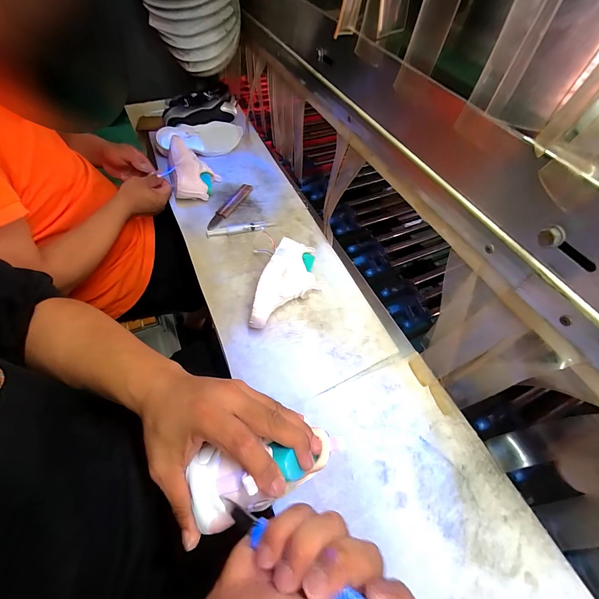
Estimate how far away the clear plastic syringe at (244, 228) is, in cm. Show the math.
Edge pixels: (206, 233), (273, 224)
Physical span ≈ 14.5 cm
Span in pixels = √((273 − 206)² + (233 − 224)²) = 68 px
Focal length ≈ 300 px
Depth = focal length × physical span ÷ span in pixels = 300 × 14.5 ÷ 68 = 64.0 cm
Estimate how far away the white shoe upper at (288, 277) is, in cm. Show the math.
Edge pixels: (303, 244), (261, 329)
Physical span ≈ 16.6 cm
Span in pixels = √((303 − 261)² + (329 − 244)²) = 95 px
Depth = focal length × physical span ÷ span in pixels = 300 × 16.6 ÷ 95 = 52.4 cm
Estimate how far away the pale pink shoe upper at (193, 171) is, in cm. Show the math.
Edge pixels: (173, 136), (207, 200)
Physical span ≈ 17.1 cm
Span in pixels = √((207 − 173)² + (200 − 136)²) = 72 px
Depth = focal length × physical span ÷ span in pixels = 300 × 17.1 ÷ 72 = 71.2 cm
